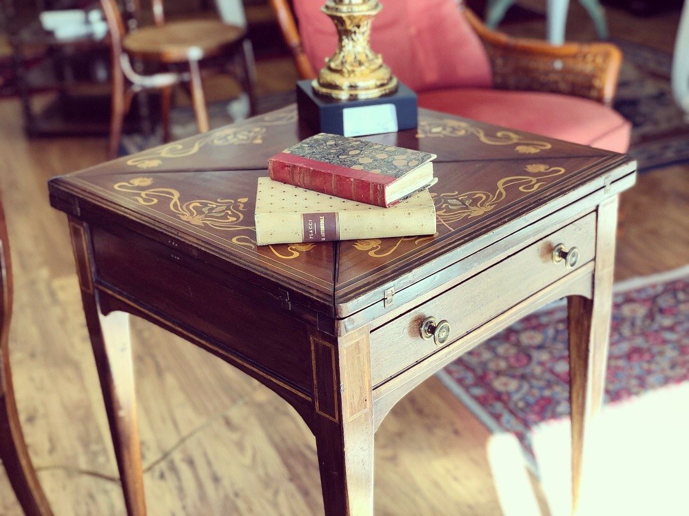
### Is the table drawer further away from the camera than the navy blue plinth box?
No.

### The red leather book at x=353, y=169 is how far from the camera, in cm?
151

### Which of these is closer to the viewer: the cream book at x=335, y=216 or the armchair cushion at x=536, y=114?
cream book

